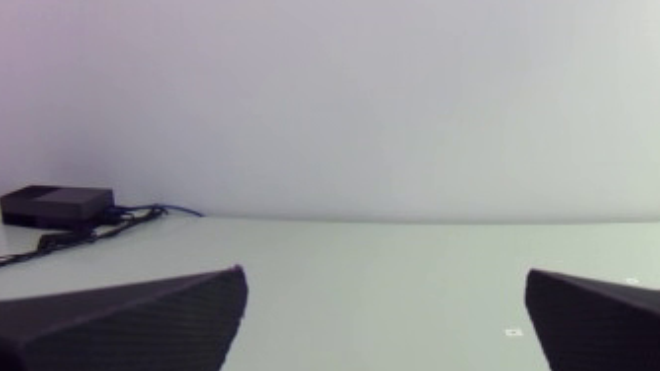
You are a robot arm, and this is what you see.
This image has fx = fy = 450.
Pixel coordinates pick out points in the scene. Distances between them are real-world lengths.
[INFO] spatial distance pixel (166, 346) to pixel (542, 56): 0.804 m
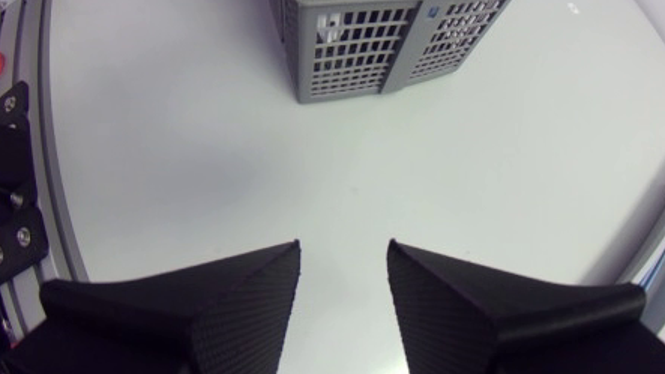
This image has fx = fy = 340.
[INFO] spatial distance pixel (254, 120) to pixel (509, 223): 0.219 m
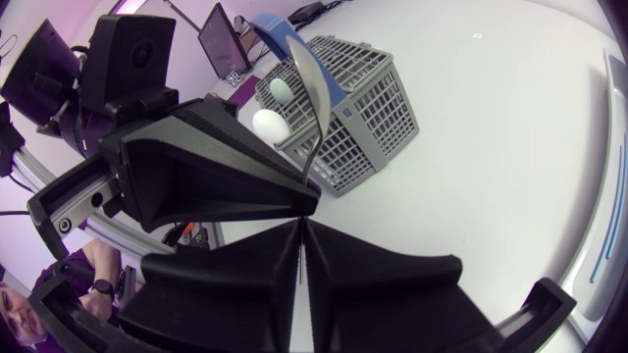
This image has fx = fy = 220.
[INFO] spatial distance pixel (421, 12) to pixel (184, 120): 0.616 m
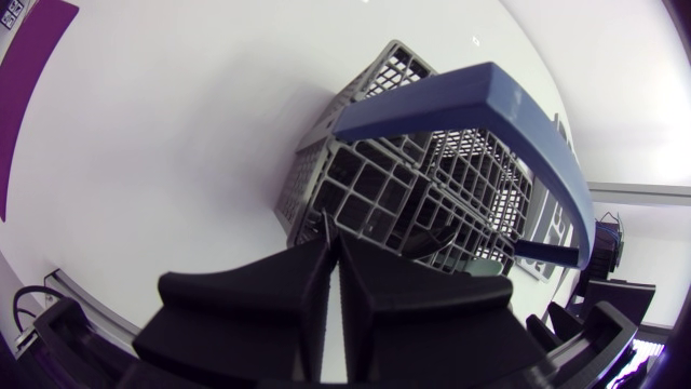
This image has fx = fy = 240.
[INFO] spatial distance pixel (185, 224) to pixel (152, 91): 0.142 m
